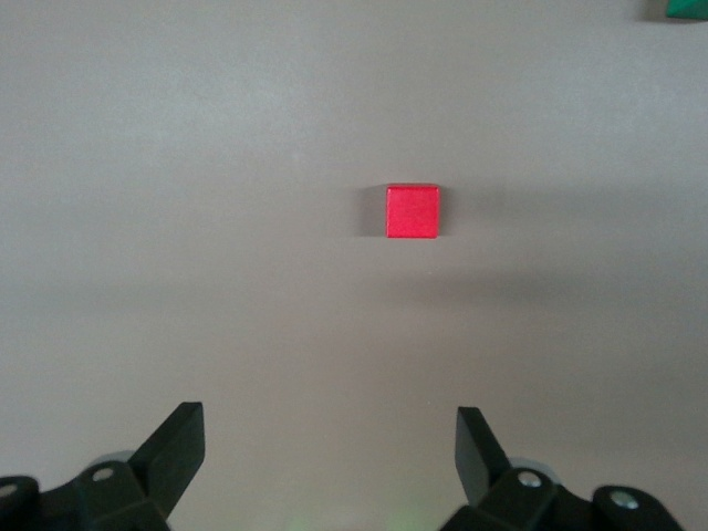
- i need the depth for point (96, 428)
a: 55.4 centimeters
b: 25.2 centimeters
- a: 55.4 centimeters
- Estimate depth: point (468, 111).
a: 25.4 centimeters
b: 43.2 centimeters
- b: 43.2 centimeters
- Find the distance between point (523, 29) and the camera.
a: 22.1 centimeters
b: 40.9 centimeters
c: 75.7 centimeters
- b: 40.9 centimeters
